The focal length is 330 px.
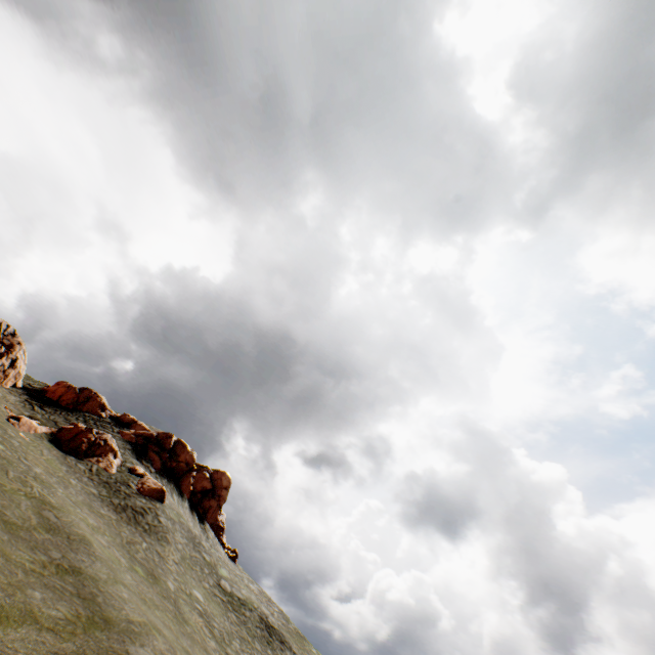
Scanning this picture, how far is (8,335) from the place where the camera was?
3622 cm

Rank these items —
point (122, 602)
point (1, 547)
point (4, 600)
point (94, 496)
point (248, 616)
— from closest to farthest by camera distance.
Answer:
point (4, 600)
point (1, 547)
point (122, 602)
point (94, 496)
point (248, 616)

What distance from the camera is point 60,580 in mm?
12266

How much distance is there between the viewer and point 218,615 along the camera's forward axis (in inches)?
920

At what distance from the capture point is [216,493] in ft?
163

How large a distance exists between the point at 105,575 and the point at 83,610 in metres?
3.61

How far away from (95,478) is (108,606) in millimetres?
18932

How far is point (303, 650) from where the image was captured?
34.2 meters

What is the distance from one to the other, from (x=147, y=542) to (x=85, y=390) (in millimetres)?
28084

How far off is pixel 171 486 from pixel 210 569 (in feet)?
41.5

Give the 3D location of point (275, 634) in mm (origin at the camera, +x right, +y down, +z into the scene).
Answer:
(-4298, 25490, 27234)

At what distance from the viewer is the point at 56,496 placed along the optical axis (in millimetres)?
19141

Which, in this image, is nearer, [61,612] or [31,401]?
[61,612]

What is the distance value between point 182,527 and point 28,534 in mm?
19692

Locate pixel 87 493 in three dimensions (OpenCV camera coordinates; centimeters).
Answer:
(-1786, 1238, 2438)

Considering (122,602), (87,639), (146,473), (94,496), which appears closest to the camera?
(87,639)

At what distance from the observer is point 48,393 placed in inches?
1625

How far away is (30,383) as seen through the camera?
4328cm

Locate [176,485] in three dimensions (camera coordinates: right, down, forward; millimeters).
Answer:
(-18538, 19418, 40219)

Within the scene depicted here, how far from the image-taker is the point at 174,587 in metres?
21.4

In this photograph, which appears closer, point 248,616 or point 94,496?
point 94,496

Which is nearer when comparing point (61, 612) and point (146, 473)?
point (61, 612)

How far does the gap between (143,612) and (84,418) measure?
32.8 m
